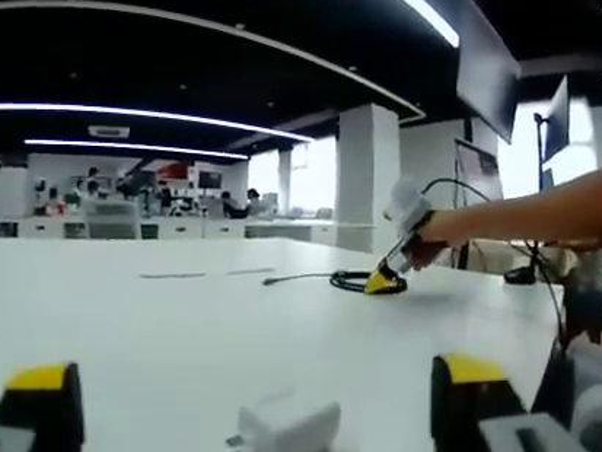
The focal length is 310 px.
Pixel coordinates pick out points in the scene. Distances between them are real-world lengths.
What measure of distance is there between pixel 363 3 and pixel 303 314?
3009 mm

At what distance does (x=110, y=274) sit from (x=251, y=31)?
2971mm

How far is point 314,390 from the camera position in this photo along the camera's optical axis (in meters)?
0.223

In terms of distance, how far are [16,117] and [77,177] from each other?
1905 millimetres

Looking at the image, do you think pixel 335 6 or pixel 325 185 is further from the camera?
pixel 325 185

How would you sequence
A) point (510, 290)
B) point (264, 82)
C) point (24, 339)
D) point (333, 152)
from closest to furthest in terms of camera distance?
point (24, 339)
point (510, 290)
point (264, 82)
point (333, 152)

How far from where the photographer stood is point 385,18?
2533mm

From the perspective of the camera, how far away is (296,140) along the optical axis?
19.842 ft

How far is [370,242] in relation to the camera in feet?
14.657

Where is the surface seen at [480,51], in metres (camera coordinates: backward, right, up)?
(-0.743, 0.602, 0.541)

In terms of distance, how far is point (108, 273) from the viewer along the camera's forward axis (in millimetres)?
510

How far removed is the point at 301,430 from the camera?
0.124 metres

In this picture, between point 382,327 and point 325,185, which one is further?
point 325,185

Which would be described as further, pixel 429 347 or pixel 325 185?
pixel 325 185

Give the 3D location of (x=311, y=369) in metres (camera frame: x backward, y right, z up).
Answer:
(-0.257, 0.013, -0.129)

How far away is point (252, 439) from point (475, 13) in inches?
45.51

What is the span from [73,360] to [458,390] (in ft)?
0.920

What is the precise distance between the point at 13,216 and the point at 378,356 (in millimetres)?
2639

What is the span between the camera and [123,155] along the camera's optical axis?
17.818ft

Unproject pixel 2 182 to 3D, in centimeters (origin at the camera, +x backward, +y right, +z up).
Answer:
(-152.3, -230.4, 34.2)

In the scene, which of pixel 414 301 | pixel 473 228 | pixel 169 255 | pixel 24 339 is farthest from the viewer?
pixel 169 255

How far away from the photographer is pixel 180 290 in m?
0.469

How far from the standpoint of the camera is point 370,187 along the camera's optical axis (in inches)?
178.66
